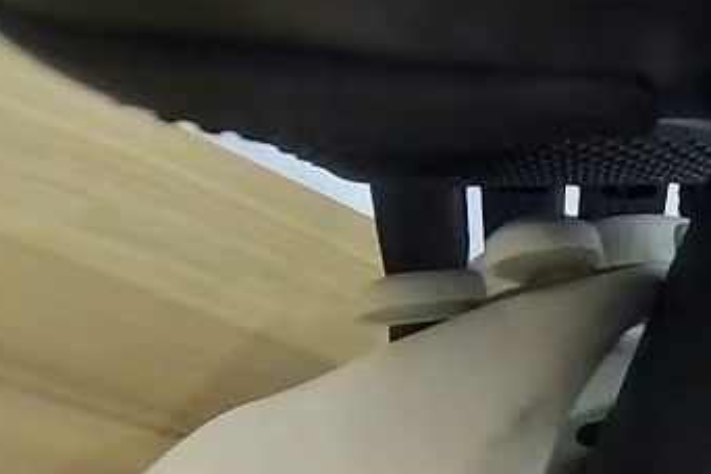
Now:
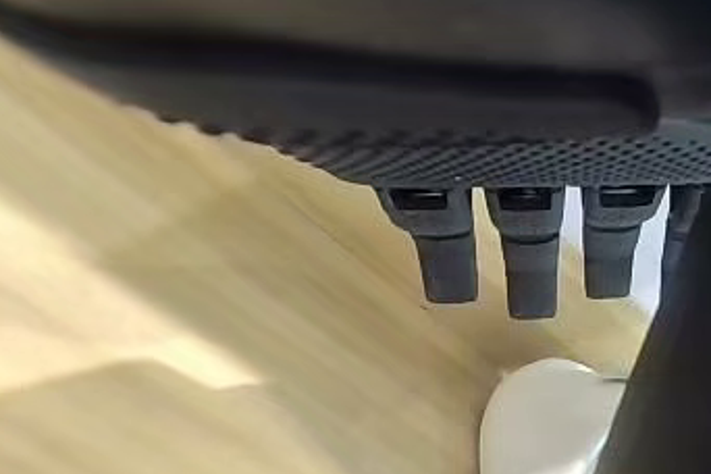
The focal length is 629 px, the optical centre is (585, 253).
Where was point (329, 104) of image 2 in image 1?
on the gripper
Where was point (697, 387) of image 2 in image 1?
on the gripper
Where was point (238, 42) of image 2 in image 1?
on the gripper
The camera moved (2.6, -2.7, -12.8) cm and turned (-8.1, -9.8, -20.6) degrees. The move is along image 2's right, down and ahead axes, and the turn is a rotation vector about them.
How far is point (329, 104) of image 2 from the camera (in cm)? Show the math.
Same point in image 1: it moves with the camera, so can't triangulate
Depth by eye ≈ 6.1 cm
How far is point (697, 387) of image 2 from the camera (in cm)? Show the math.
Same point in image 1: it moves with the camera, so can't triangulate
Depth by eye ≈ 6.5 cm
